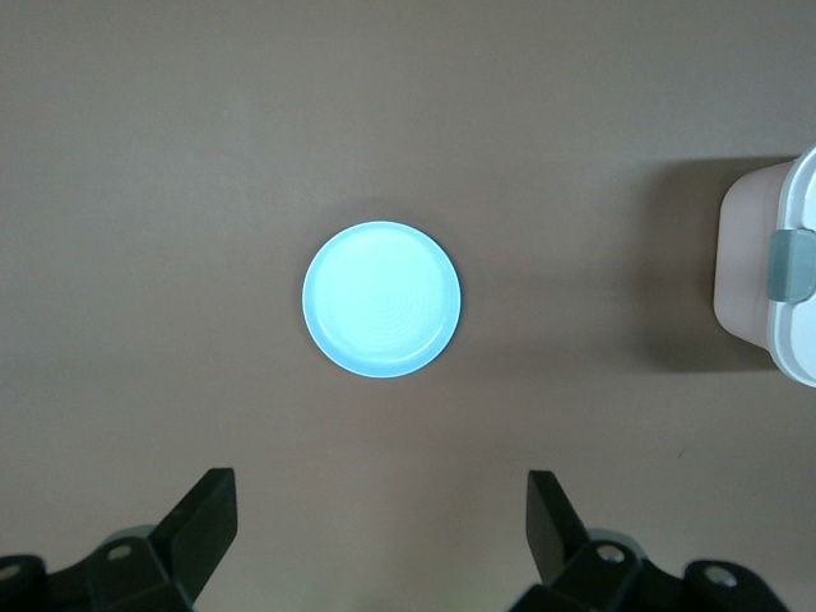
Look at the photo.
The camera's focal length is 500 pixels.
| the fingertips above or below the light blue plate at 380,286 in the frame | below |
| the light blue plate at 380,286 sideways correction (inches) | 1 left |
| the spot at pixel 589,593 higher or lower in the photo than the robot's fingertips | lower |
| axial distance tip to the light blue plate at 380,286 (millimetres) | 436 |
